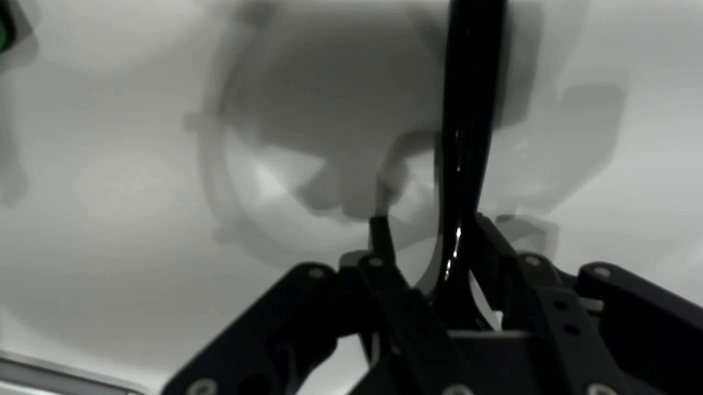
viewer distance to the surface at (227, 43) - 14.2 cm
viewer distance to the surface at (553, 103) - 15.1 cm
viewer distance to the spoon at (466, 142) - 15.4 cm
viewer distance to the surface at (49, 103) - 14.8 cm
